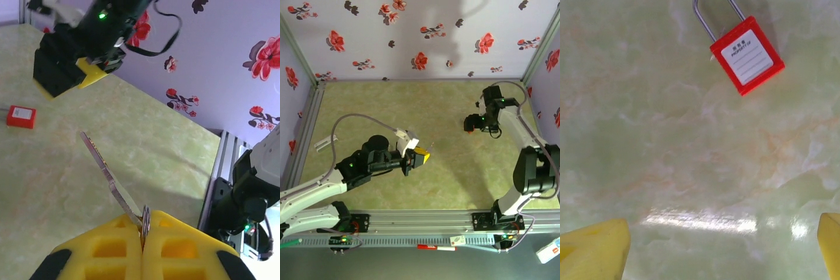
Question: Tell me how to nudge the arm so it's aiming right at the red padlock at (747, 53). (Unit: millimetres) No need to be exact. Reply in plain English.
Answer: Centering the claw on the red padlock at (747, 53) means moving it 19 millimetres to the right and 53 millimetres up.

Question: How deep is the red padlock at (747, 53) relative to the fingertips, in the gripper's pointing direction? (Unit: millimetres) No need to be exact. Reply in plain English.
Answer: Moving straight along its axis, the tool tip reaches the level of the red padlock at (747, 53) after 112 millimetres.

